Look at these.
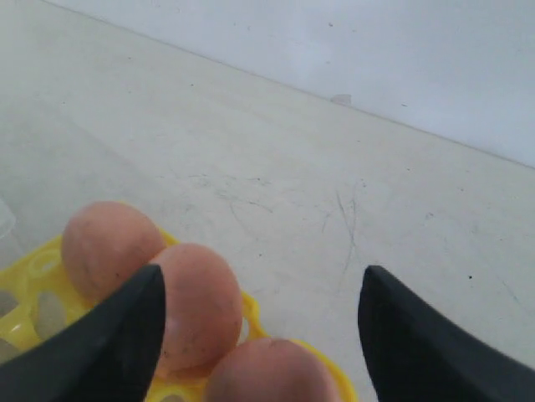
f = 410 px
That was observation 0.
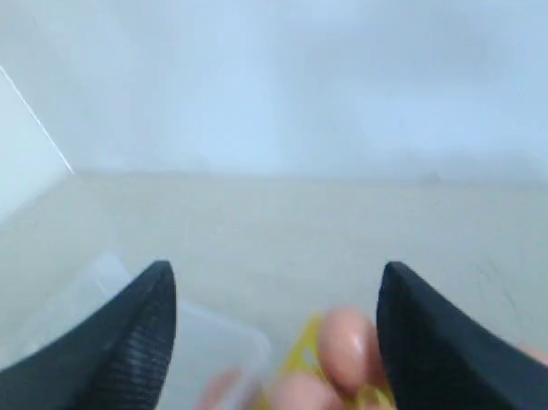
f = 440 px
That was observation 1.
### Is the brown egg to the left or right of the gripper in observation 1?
Right.

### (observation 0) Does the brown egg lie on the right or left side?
Left.

